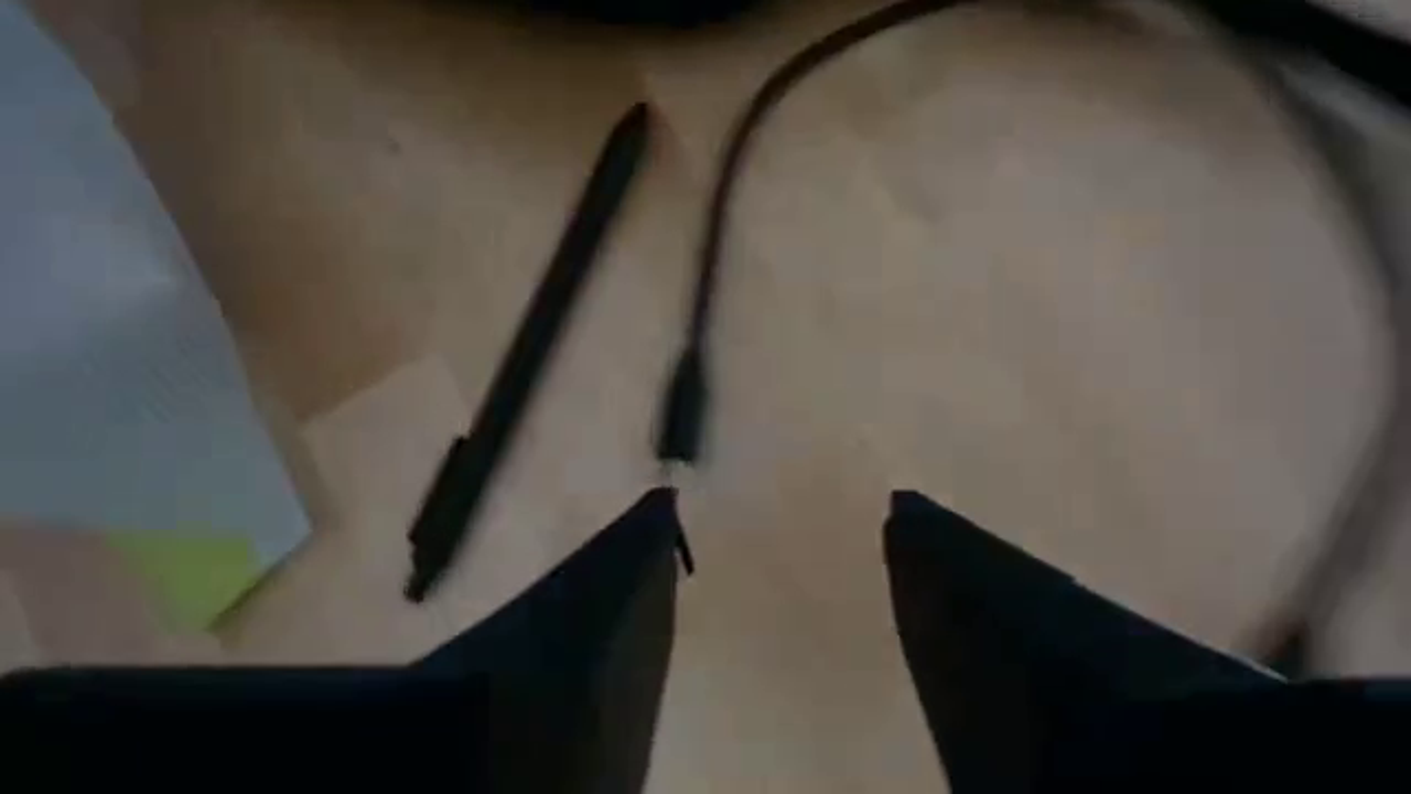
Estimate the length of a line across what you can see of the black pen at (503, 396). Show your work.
Actual size ≈ 15.0 cm
Opposite edges: (408, 596), (643, 104)
Size in pixels = √((643 − 408)² + (596 − 104)²) = 545 px
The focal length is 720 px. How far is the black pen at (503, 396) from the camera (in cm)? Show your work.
Depth = focal length × actual size / size in pixels = 720 × 15.0 / 545 = 19.8 cm
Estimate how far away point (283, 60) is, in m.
0.217
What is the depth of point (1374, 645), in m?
0.171
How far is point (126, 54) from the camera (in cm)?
21.8
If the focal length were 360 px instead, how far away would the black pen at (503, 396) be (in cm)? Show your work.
Depth = focal length × actual size / size in pixels = 360 × 15.0 / 545 = 9.9 cm
